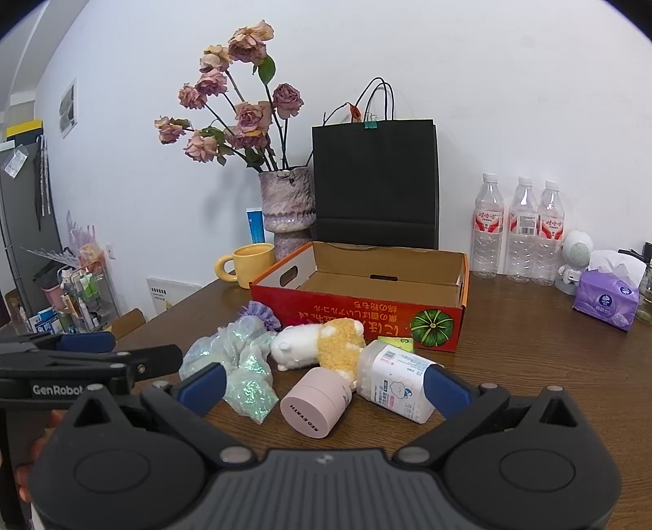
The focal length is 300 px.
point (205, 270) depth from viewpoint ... 1051 mm.
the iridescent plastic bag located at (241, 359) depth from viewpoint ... 347 mm.
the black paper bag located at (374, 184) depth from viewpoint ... 555 mm.
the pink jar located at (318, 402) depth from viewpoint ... 261 mm.
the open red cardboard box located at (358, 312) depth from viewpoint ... 414 mm.
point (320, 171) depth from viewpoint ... 592 mm.
